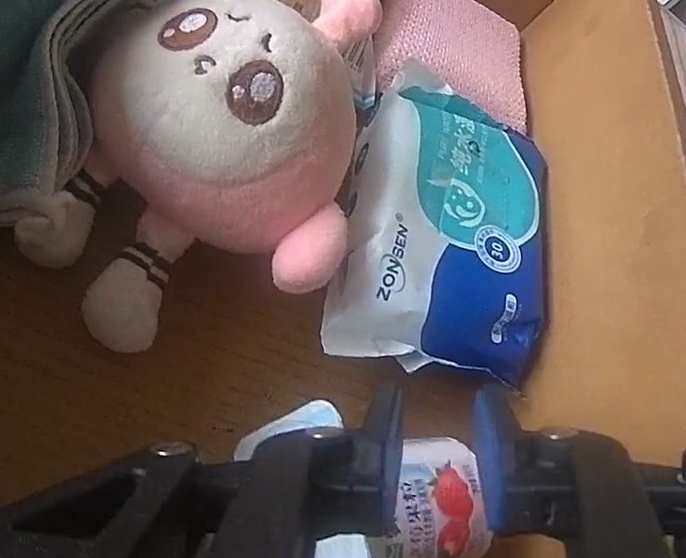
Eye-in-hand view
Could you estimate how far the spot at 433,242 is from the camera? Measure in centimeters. 25.1
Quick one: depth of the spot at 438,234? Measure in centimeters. 25.5
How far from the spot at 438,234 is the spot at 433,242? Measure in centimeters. 0.5
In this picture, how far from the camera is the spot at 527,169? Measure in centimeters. 29.6
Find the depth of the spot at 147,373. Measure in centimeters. 22.0
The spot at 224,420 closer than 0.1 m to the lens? No.
